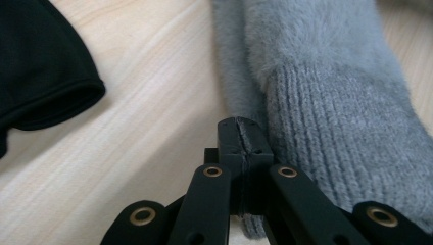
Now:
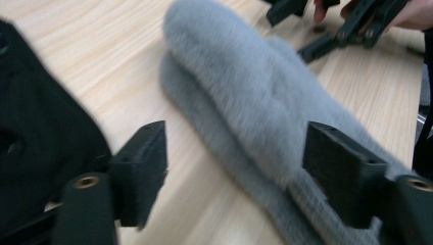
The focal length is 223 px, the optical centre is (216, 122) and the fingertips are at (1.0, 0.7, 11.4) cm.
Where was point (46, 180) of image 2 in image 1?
[6, 93]
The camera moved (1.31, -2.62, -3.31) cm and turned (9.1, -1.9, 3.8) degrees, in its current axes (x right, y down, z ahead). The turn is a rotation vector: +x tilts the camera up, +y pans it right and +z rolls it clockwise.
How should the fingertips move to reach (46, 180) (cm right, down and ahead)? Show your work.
In image 1: (6, 93)
Lens distortion: small
Corrected for the turn = (6, 93) rotated by (-9.1, 1.9, -3.8) degrees = (20, 142)
Shift in y = 142 - 180 = -38 px
Pixels from centre = 142 - 122 = 20 px
Depth = (focal length * move down - pixels from centre * move ahead) / shift = (223 * (-2.62) - 20 * (-3.31)) / (-38) = (-584.26 - (-66.2)) / (-38) = -518.06 / (-38) = 13.6 cm
Right of the camera = (x - centre x) * depth / focal length = (46 - 216) * 13.6 / 223 = -10.4 cm
Down from the camera = (y - centre y) * depth / focal length = (180 - 122) * 13.6 / 223 = 3.5 cm
From the fingertips = (right, down, depth) - fingertips = (-10.4, 3.5, 13.6) - (1.0, 0.7, 11.4) = (-11.4, 2.8, 2.2) cm
Between the fingers? no
